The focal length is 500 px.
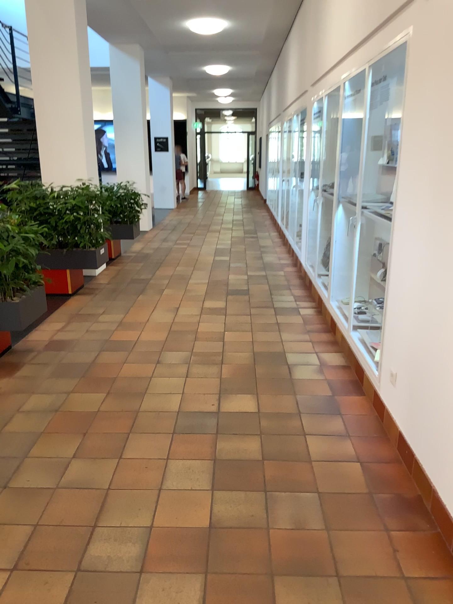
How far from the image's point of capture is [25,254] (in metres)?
3.78

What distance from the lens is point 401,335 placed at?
261 cm

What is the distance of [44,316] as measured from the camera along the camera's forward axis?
4.74 meters

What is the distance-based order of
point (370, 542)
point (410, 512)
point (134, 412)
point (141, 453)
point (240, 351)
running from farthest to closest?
point (240, 351) > point (134, 412) > point (141, 453) > point (410, 512) > point (370, 542)

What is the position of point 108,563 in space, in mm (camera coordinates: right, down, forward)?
(-463, 1063, 1986)

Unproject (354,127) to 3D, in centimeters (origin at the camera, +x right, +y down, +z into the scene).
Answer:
(111, -145, 433)

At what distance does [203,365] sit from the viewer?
12.5 ft

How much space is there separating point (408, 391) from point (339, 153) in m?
2.67

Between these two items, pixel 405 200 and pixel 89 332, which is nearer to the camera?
pixel 405 200

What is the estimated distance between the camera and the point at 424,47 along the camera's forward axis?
229cm

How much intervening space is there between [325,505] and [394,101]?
323 centimetres

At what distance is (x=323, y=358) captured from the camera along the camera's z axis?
391cm

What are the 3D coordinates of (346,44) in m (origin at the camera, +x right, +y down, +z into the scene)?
(0.92, -1.91, 3.82)

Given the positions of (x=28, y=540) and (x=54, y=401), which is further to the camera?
(x=54, y=401)

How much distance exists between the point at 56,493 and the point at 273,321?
8.96ft

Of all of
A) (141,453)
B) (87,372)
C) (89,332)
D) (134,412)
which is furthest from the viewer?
(89,332)

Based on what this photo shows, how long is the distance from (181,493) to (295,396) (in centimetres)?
119

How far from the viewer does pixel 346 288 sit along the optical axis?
15.3 ft

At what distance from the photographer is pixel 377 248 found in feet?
14.3

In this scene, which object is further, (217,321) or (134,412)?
(217,321)

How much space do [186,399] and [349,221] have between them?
90.6 inches

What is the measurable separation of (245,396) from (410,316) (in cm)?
127

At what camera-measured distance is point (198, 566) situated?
1.97 meters
